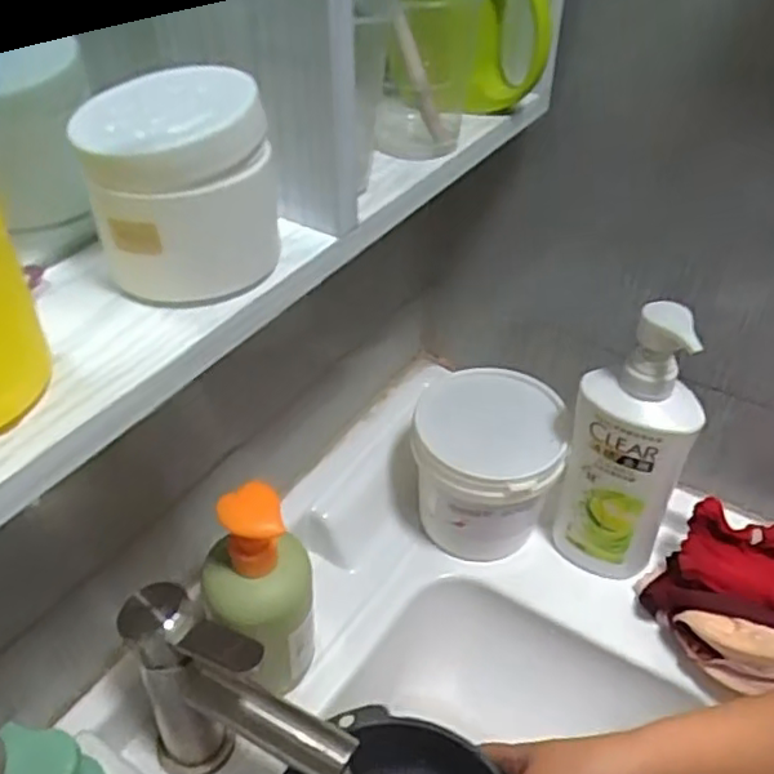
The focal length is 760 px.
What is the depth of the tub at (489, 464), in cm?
64.5
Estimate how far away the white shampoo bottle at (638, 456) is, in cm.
57.4
